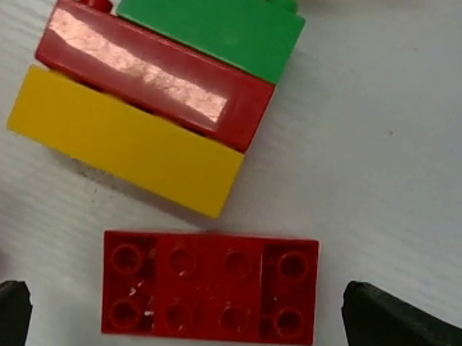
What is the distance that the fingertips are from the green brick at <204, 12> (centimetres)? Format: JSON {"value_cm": 7.6}
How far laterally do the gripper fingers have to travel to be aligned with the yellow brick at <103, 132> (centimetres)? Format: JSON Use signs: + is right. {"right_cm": -2.2}
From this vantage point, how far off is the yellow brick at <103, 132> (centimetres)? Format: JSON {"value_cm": 14.0}
